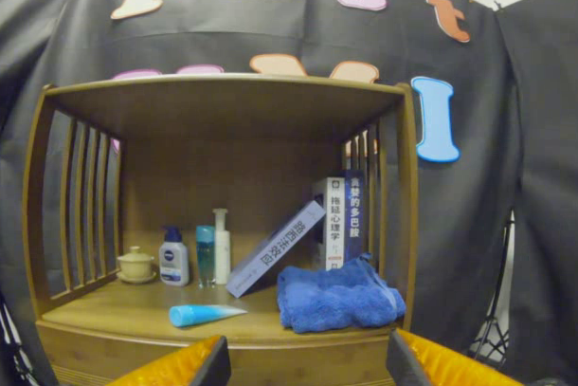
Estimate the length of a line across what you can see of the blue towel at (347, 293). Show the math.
True size ≈ 15.5 cm
Edge pixels: (279, 305), (390, 287)
Size in pixels = sqrt((390 - 279)^2 + (305 - 287)^2) = 112 px
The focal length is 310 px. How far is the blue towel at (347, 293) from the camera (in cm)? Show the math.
Distance from the camera = focal length * true size / size in pixels = 310 * 15.5 / 112 = 42.9 cm
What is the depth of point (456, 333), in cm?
100.7
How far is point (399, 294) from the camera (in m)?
0.398
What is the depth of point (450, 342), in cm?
101.3
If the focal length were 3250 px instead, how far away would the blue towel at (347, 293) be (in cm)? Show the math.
Distance from the camera = focal length * true size / size in pixels = 3250 * 15.5 / 112 = 449.8 cm
